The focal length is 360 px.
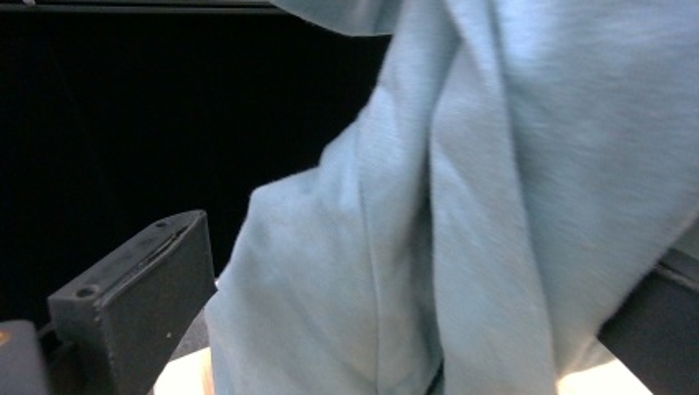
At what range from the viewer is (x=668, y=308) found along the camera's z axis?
0.07m

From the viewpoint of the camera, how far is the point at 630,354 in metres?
0.07

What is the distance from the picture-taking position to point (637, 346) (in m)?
0.07

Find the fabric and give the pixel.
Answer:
(462, 231)
